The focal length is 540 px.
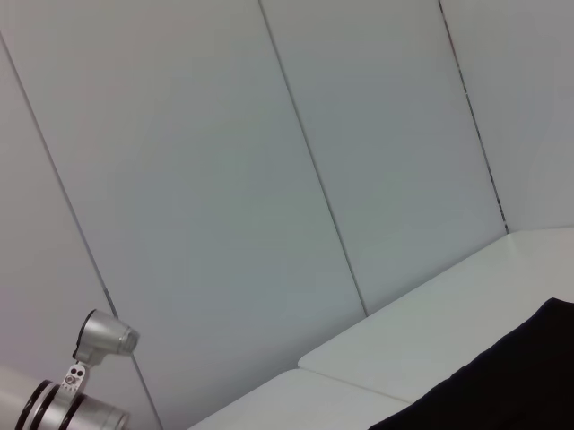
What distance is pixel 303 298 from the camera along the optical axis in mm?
933

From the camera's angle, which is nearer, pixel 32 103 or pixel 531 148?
pixel 32 103

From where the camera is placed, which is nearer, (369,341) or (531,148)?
(369,341)

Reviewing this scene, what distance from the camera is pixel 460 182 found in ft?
3.58

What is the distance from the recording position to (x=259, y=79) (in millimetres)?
890

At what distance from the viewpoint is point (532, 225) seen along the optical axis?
109.9 centimetres

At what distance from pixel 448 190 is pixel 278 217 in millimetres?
375

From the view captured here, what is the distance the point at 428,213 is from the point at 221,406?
52.0 cm

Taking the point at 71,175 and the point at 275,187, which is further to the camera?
the point at 275,187

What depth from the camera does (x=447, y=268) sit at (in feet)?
3.53

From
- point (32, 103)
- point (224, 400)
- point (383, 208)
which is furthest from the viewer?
point (383, 208)

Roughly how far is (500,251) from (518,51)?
14.53 inches

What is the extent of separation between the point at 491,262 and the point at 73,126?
75.1 cm

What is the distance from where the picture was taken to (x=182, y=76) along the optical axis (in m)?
0.83

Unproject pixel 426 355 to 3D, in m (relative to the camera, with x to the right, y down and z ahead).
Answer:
(0.181, 0.187, 0.738)

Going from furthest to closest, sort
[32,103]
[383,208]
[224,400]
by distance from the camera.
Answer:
[383,208], [224,400], [32,103]

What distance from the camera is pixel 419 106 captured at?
103.9 cm

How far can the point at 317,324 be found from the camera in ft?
3.10

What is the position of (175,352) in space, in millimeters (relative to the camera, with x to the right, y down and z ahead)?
(-179, 208, 836)

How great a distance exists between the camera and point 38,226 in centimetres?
75.1

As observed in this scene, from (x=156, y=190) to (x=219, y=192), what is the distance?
3.88 inches

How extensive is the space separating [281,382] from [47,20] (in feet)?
2.01

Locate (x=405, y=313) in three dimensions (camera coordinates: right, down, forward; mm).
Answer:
(191, 164, 915)
